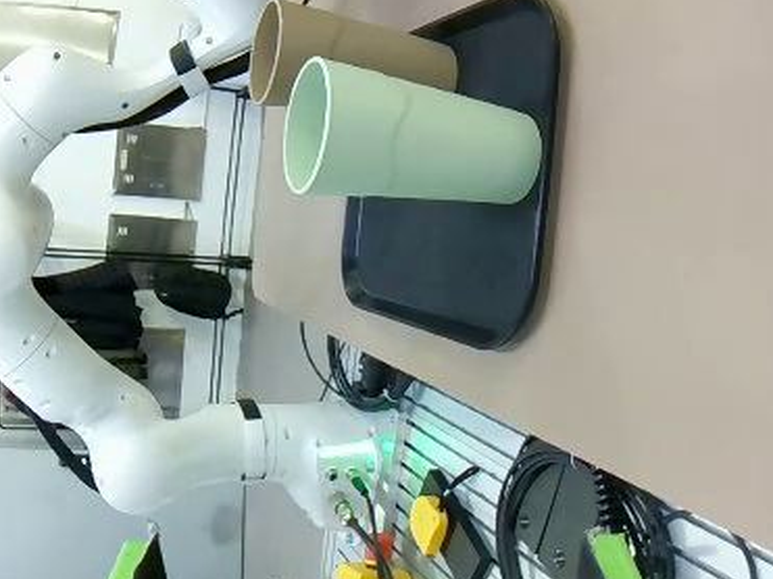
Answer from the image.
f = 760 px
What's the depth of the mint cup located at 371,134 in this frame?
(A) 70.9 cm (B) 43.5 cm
(B)
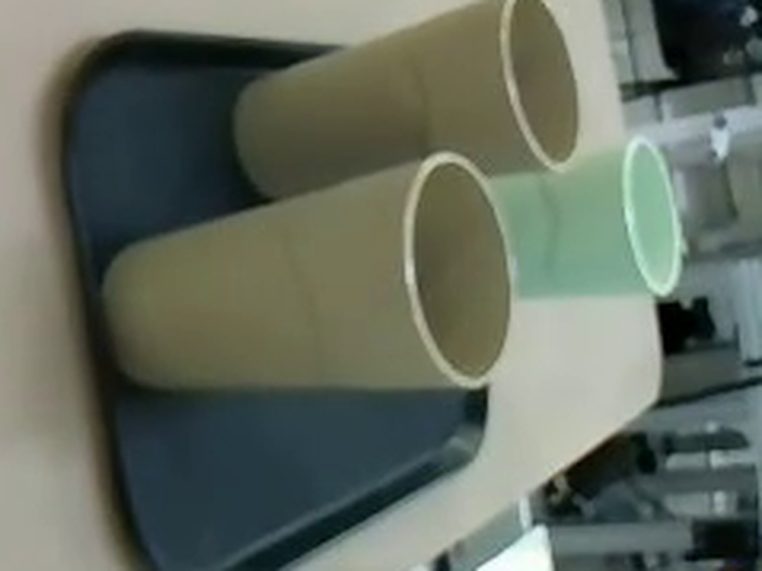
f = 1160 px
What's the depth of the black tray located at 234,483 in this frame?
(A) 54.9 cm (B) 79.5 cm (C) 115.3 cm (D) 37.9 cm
(A)
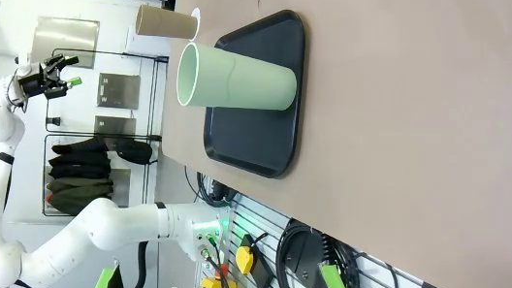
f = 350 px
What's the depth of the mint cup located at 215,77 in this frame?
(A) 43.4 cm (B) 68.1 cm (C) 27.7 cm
(A)
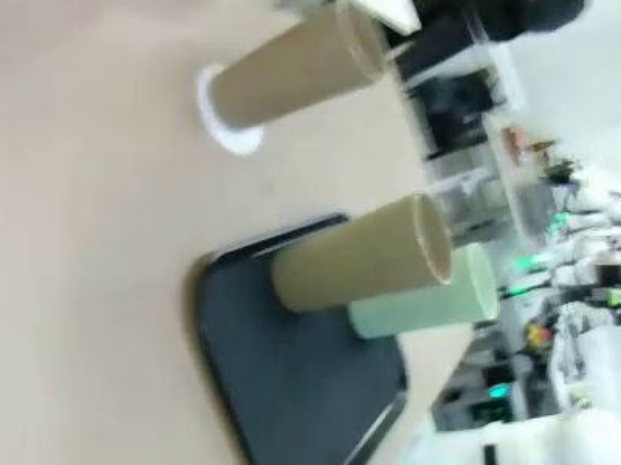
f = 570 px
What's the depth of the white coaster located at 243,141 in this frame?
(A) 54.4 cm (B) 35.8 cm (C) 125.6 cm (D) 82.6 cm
(A)
